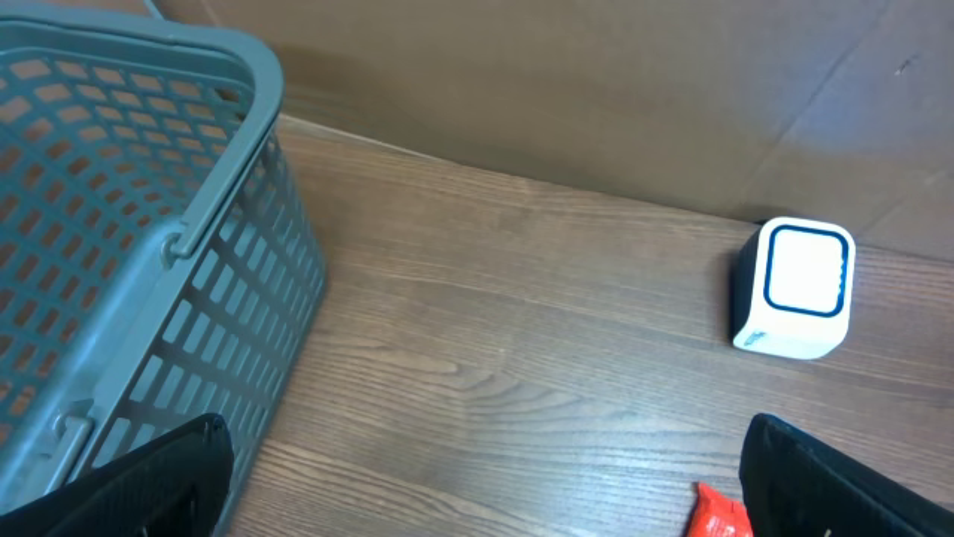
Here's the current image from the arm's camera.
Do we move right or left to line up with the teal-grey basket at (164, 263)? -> left
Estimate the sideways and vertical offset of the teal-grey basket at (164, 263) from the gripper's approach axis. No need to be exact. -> left 0.18 m, down 0.05 m
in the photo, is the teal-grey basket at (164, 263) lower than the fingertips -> no
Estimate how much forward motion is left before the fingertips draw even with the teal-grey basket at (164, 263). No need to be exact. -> 0.18 m
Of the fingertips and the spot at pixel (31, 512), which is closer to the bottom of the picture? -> the spot at pixel (31, 512)
